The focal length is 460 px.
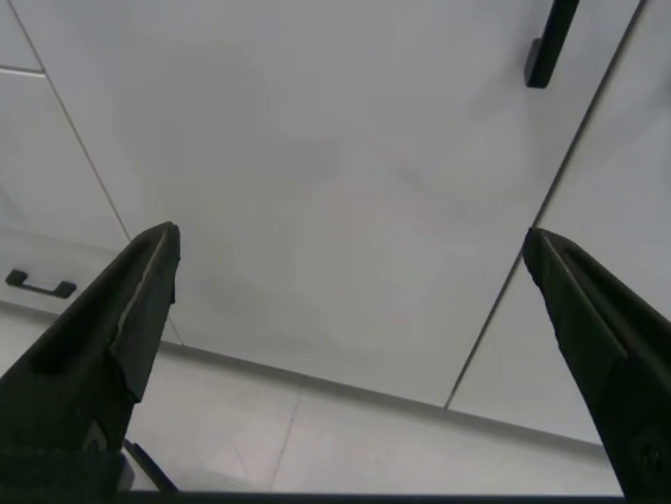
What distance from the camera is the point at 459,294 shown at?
43.8 centimetres

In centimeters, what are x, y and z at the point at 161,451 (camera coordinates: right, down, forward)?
(-26.2, 30.0, 67.9)

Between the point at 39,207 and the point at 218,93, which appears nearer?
the point at 218,93

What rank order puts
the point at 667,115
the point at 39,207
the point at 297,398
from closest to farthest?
the point at 667,115 → the point at 39,207 → the point at 297,398

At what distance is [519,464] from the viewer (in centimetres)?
65.0

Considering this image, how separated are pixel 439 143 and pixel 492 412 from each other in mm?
406

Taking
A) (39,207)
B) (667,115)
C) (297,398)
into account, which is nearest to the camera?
(667,115)

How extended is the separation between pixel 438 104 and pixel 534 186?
96 millimetres

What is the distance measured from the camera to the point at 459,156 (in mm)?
326

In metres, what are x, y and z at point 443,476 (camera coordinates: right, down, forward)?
(0.151, 0.315, 0.644)

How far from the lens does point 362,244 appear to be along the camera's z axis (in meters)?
0.418

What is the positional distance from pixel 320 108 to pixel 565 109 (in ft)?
0.515

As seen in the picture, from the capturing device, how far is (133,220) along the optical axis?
18.49 inches

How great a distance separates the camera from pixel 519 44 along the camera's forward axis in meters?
0.262

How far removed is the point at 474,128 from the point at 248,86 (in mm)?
159

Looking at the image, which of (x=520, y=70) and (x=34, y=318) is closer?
(x=520, y=70)

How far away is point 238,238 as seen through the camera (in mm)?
452

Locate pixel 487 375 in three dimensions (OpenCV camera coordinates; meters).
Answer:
(0.173, 0.142, 0.529)

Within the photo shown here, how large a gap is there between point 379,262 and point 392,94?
172mm

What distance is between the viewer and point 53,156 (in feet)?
1.373

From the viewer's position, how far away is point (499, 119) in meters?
0.299

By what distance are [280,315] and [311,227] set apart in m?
0.168

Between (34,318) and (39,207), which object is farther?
(34,318)
